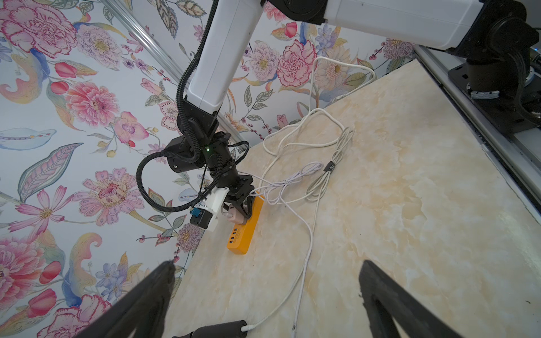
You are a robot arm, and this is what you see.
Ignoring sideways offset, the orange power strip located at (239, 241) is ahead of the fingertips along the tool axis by 269mm.
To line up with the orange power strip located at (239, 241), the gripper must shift left.
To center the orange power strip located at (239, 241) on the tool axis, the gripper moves 68mm left and 274mm down.
